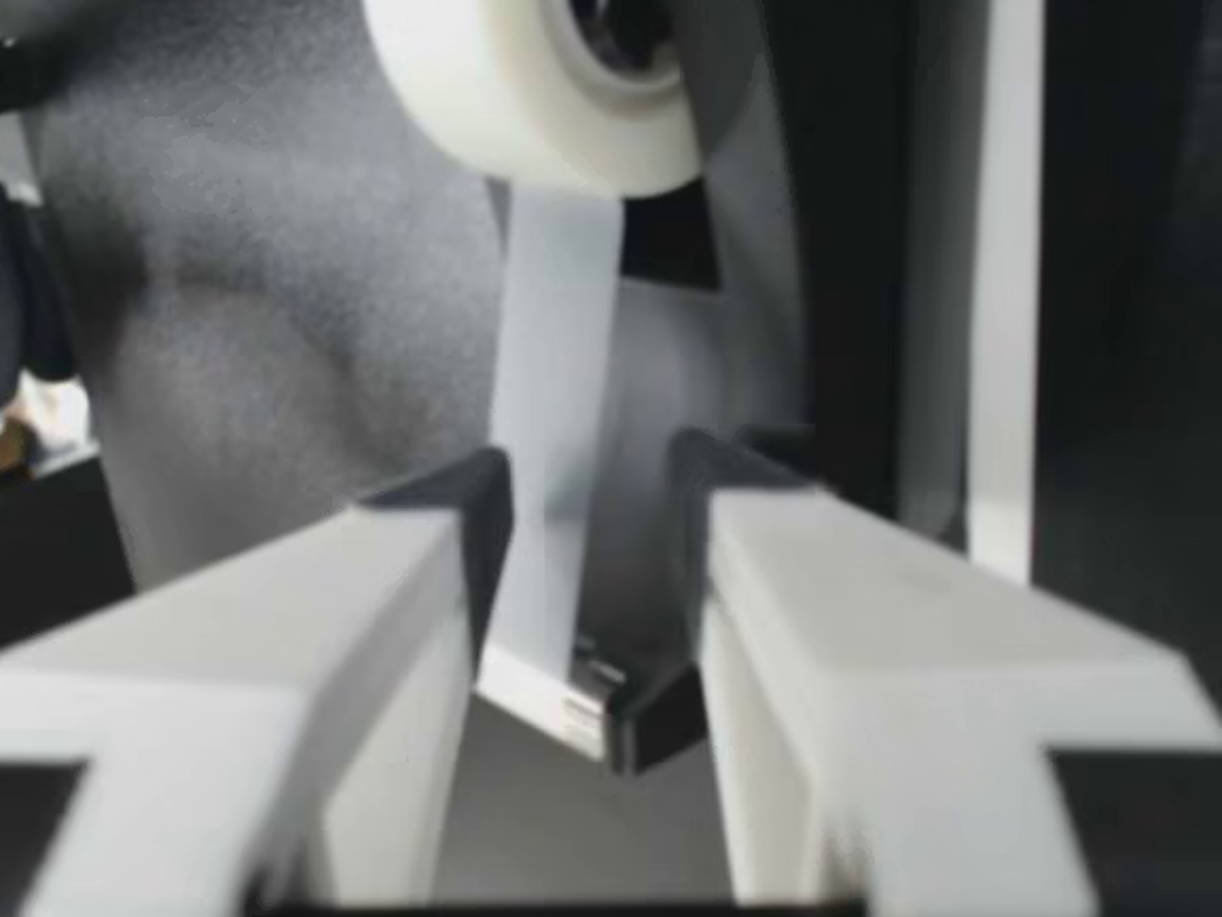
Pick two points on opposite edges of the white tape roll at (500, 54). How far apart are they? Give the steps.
Real span ~ 3.3 cm
Edge pixels: (386, 74), (680, 74)
Apparent span = 680 - 386 = 294 px
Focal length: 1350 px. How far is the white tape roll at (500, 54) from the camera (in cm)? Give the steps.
Depth = focal length * real span / apparent span = 1350 * 3.3 / 294 = 15.2 cm
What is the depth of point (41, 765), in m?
0.06
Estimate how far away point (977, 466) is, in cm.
18.4
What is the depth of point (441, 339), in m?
0.27
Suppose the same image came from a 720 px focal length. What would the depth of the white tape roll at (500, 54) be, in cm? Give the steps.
Depth = focal length * real span / apparent span = 720 * 3.3 / 294 = 8.1 cm
